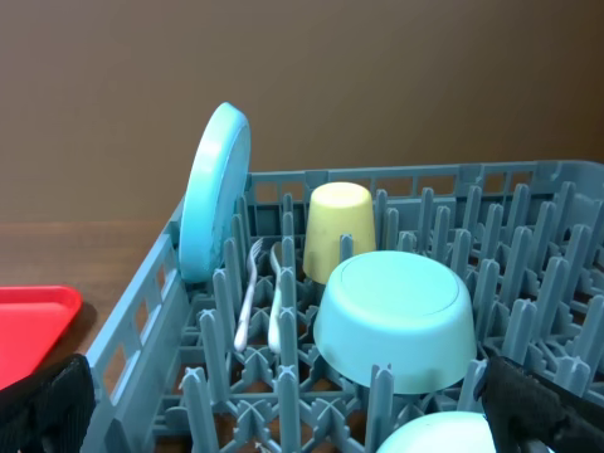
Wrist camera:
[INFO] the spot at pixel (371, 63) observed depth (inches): 21.2
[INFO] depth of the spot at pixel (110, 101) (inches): 22.0
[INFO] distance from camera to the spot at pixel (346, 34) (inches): 20.6
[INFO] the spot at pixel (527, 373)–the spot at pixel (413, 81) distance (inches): 20.8
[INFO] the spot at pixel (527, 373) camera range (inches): 3.2
